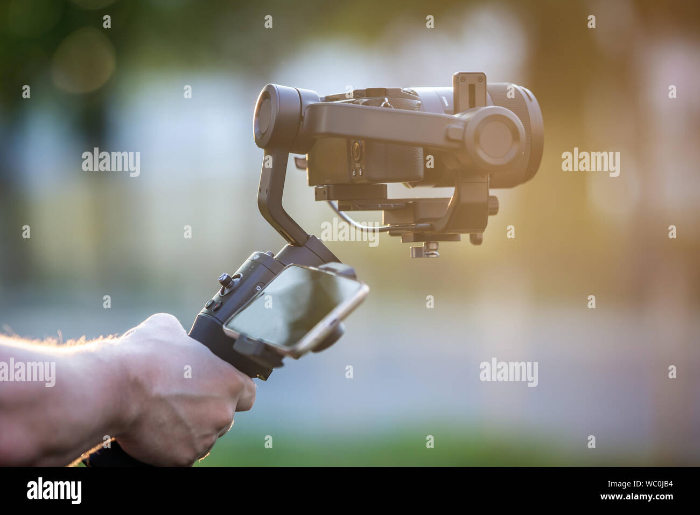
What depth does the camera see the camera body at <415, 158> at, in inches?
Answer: Somewhere near 26.2 in.
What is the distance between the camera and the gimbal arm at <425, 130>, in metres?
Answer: I'd say 0.618 m.
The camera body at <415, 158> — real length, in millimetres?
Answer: Probably 170 mm.
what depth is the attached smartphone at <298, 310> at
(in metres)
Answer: 0.570 m from the camera.
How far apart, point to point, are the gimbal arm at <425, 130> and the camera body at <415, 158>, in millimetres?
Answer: The distance is about 49 mm.
